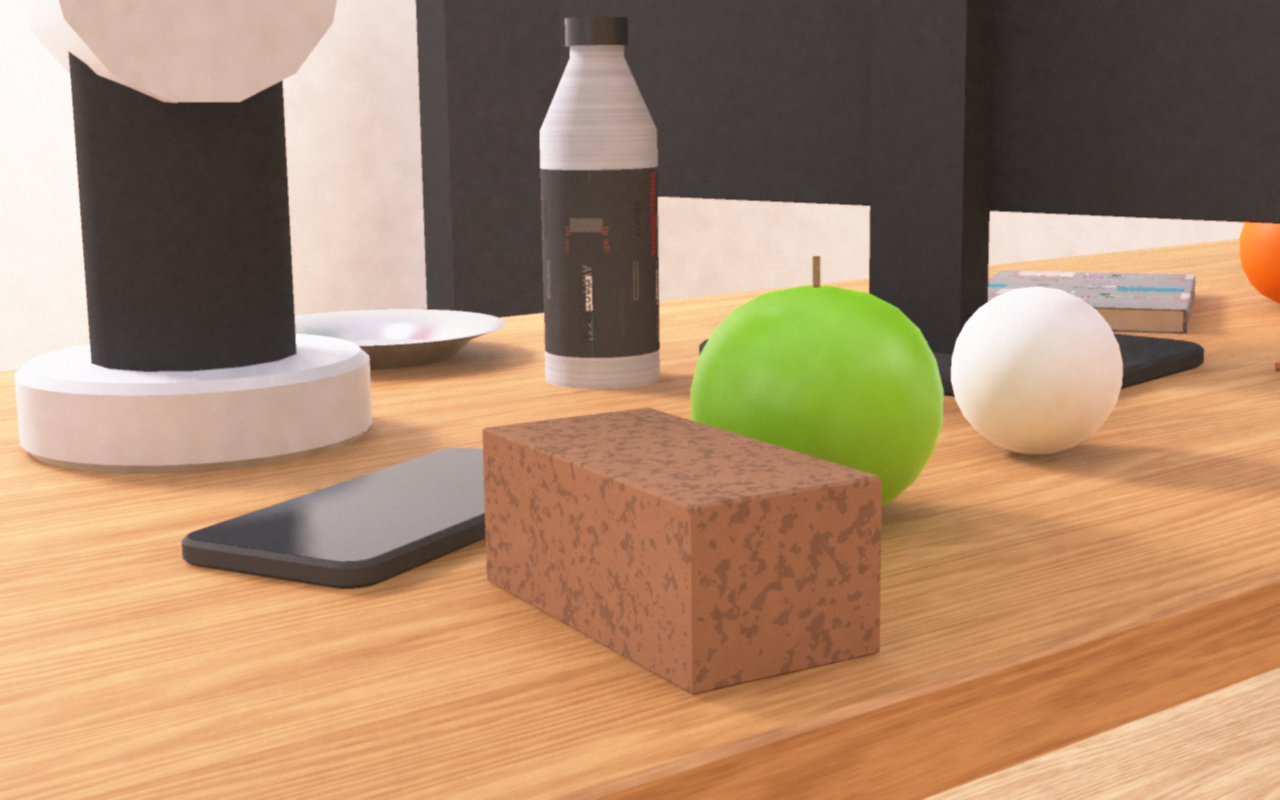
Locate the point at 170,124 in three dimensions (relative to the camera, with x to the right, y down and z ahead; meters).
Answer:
(-0.180, -0.105, 0.650)

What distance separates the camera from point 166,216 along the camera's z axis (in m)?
0.656

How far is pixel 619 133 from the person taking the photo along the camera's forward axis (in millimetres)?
797

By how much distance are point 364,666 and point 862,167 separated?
0.539 metres

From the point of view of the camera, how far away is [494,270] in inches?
123.27

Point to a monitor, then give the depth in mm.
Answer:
[964, 124], 819 mm

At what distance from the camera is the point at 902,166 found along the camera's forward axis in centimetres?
84.6

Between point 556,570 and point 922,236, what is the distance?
43.9 centimetres

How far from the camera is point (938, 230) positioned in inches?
32.96

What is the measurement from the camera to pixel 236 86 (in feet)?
2.098

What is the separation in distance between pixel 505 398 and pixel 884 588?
34.1 centimetres

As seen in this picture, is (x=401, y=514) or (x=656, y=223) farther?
(x=656, y=223)

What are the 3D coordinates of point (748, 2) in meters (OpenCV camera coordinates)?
(0.060, -0.218, 0.931)

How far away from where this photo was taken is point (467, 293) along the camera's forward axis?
310.3cm

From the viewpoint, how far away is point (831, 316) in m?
0.533

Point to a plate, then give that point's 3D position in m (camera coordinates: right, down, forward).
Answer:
(401, 331), at (-0.136, -0.039, 0.968)

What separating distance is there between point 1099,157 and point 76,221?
254.5 centimetres

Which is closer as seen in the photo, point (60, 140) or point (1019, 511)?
point (1019, 511)

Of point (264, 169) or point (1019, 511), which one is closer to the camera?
point (1019, 511)
